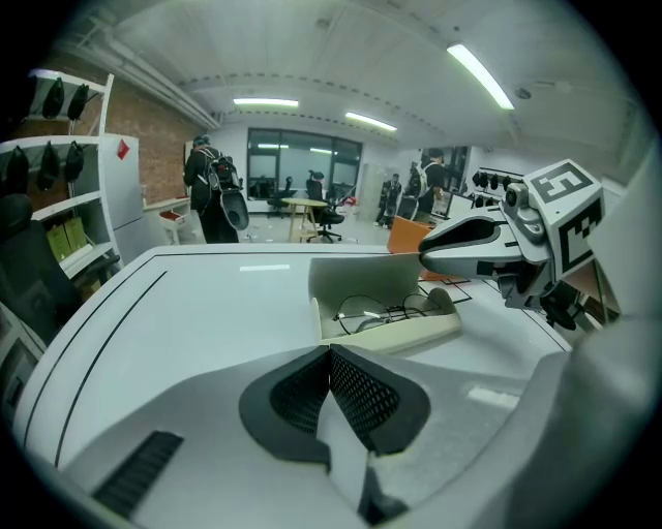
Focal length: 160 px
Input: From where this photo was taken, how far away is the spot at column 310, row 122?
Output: Approximately 352.8 centimetres
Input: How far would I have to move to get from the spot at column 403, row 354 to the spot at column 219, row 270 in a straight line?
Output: Approximately 26.3 centimetres
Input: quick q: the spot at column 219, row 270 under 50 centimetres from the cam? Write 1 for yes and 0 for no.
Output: 1
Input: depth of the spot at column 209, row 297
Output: Approximately 15.7 centimetres
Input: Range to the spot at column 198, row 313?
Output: Approximately 13.3 centimetres
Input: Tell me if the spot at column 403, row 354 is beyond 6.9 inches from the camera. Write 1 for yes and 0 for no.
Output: 0
